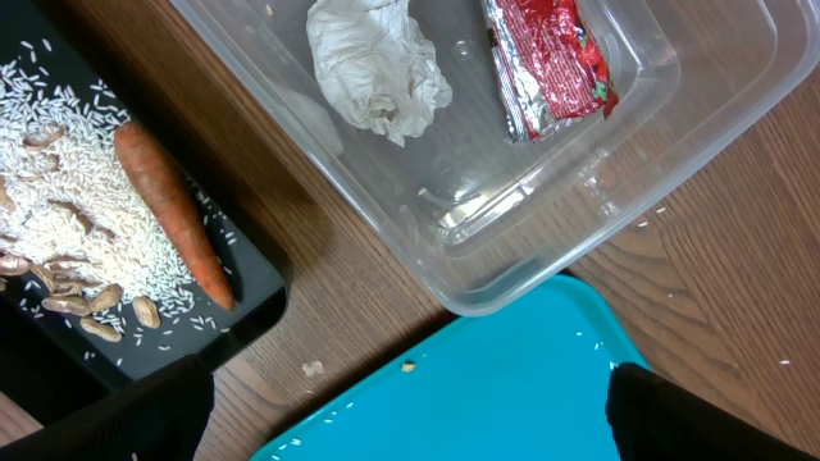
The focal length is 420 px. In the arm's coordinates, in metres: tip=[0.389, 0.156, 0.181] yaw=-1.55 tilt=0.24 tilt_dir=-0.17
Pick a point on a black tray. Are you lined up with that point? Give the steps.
Black tray: pixel (44, 341)
Spot straight below the gripper: (400, 260)
Error right in the picture ≈ -0.244 m
Error up in the picture ≈ -0.085 m
Picture right, in the arm's axes = (cos(yaw), sin(yaw)) = (cos(-1.55), sin(-1.55)) = (0.021, -1.000)
Picture up, in the arm's axes = (-sin(yaw), cos(yaw)) = (1.000, 0.021)
Move = error right · picture right + error up · picture up = -0.244 · (0.021, -1.000) + (-0.085) · (1.000, 0.021) = (-0.090, 0.242) m
Target = tip + move = (0.389, 0.156) + (-0.090, 0.242) = (0.299, 0.398) m
Length of the move = √((-0.090)² + 0.242²) = 0.258 m
Lined up (within 0.02 m)? 0.258 ≥ 0.02, so no
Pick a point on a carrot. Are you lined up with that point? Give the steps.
Carrot: pixel (151, 172)
Spot straight below the gripper: (400, 260)
Error right in the picture ≈ -0.141 m
Error up in the picture ≈ 0.034 m
Picture right, in the arm's axes = (cos(yaw), sin(yaw)) = (cos(-1.55), sin(-1.55)) = (0.021, -1.000)
Picture up, in the arm's axes = (-sin(yaw), cos(yaw)) = (1.000, 0.021)
Move = error right · picture right + error up · picture up = -0.141 · (0.021, -1.000) + 0.034 · (1.000, 0.021) = (0.031, 0.142) m
Target = tip + move = (0.389, 0.156) + (0.031, 0.142) = (0.420, 0.298) m
Length of the move = √(0.031² + 0.142²) = 0.145 m
Lined up (within 0.02 m)? 0.145 ≥ 0.02, so no
